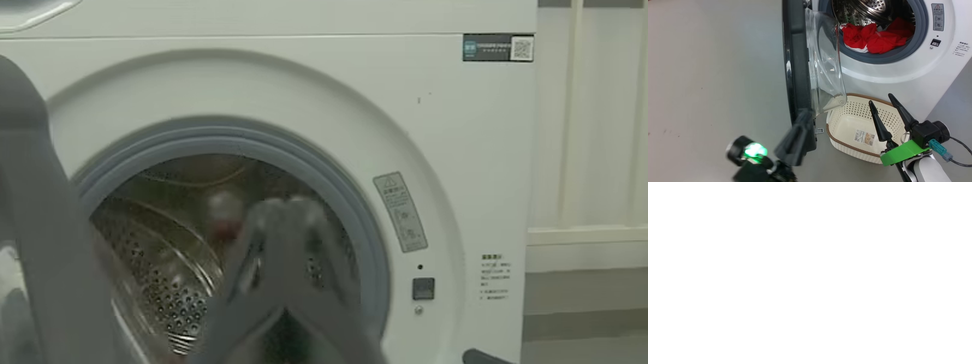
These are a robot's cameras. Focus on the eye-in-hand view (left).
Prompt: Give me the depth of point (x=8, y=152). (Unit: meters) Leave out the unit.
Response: 0.177

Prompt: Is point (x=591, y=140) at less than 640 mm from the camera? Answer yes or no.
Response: no

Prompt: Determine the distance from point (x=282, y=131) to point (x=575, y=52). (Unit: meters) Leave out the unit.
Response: 1.115

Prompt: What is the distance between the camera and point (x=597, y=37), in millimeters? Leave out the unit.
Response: 1423

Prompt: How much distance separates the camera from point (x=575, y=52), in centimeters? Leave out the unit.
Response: 139.9

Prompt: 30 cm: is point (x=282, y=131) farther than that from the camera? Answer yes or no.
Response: yes

